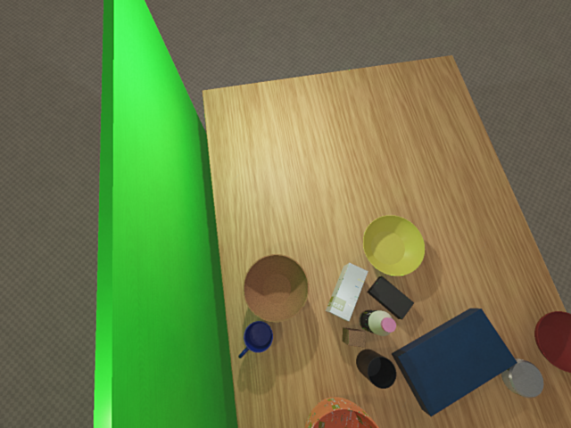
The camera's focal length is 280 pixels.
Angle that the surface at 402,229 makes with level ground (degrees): 48
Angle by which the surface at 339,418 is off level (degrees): 0
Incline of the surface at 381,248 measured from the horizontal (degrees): 0
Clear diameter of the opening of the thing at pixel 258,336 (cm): 7
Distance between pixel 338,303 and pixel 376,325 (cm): 10
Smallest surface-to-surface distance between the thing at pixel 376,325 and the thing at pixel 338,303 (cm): 4
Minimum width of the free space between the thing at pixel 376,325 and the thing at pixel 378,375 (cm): 4
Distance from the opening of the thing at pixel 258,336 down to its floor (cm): 5
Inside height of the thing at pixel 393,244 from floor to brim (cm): 5
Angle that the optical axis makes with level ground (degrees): 73
